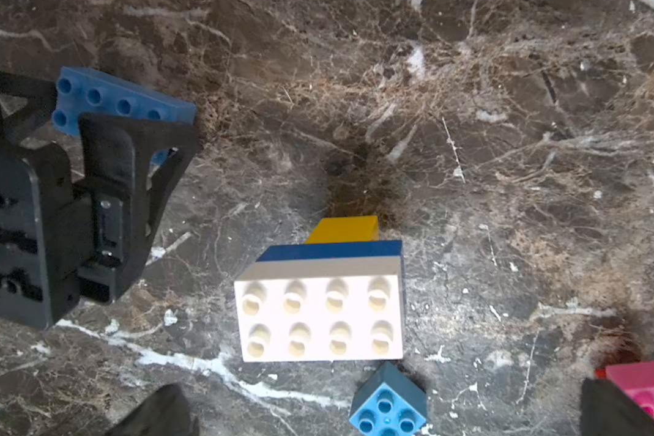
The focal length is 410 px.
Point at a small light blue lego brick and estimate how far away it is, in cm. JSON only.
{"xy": [389, 405], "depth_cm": 22.7}
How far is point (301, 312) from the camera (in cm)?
15.4
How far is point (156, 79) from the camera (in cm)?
22.7
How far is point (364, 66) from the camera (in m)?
0.216
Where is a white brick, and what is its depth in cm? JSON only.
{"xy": [299, 323], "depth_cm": 15.8}
